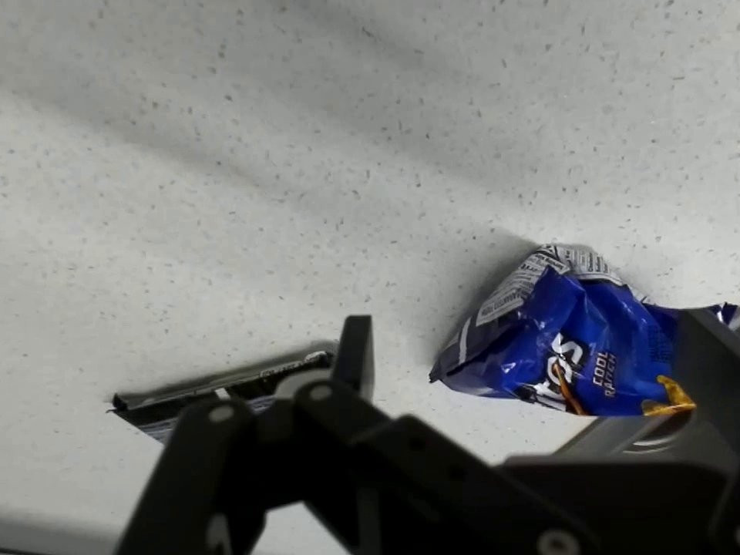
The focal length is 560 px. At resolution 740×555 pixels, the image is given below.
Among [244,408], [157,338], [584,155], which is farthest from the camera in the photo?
[157,338]

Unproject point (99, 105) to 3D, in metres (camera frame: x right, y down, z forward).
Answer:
(-0.108, -0.069, 0.236)

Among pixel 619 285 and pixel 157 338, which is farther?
pixel 157 338

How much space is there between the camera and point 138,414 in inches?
14.08

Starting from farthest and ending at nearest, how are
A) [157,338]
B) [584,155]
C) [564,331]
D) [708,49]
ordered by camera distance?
[157,338]
[564,331]
[584,155]
[708,49]

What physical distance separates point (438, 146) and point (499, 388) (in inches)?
4.55

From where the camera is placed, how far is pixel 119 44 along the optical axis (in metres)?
0.219

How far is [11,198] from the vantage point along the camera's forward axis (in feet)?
0.883

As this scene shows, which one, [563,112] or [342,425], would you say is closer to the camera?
[342,425]

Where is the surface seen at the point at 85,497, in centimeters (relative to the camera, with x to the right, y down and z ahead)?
(-22.0, 17.1, 46.1)

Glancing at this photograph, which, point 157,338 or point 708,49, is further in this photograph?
point 157,338

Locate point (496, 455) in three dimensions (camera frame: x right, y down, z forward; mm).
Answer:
(93, 132, 410)

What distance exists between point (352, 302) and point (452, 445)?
21.9 cm

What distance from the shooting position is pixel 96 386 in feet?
1.190

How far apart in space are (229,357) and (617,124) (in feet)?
0.803

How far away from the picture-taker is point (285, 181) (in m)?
0.256

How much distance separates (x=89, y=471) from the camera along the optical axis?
0.433m

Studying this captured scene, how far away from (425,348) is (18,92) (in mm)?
227

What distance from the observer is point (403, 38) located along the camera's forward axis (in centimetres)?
21.1

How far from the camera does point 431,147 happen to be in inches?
9.50

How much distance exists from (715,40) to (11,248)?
1.071 feet

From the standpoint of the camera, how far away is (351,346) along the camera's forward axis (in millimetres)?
136

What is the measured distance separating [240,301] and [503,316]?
14.1cm
